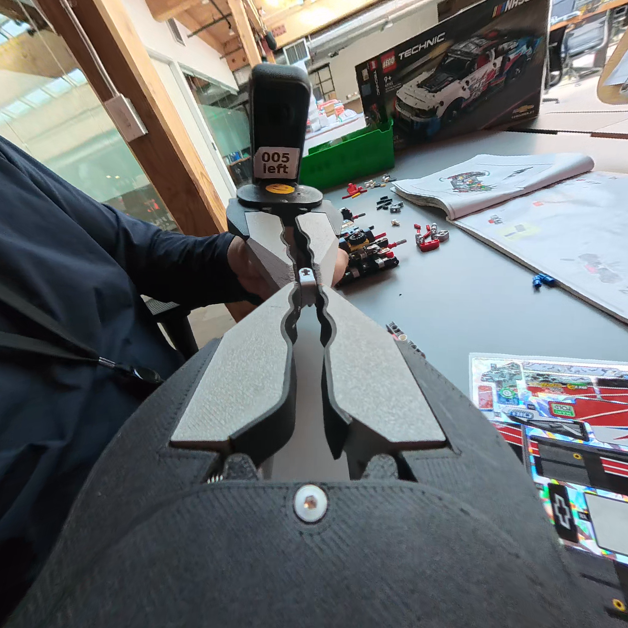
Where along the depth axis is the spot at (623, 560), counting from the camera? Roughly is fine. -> 12 centimetres
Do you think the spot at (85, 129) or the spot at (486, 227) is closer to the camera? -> The spot at (486, 227)
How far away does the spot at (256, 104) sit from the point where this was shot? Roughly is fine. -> 20 centimetres
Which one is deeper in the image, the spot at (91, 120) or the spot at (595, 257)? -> The spot at (91, 120)
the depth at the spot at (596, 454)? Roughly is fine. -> 15 centimetres
